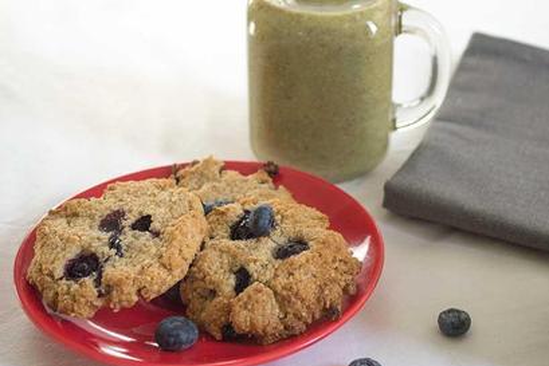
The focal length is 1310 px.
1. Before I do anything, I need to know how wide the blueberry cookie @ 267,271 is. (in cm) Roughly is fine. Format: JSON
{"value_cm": 7}
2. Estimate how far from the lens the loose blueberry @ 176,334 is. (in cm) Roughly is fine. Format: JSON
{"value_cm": 52}
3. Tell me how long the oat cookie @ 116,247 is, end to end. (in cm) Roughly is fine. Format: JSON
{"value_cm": 8}
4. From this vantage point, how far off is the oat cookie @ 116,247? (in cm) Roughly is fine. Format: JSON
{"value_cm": 54}
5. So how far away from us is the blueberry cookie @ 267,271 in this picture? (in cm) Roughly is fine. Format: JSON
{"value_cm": 53}
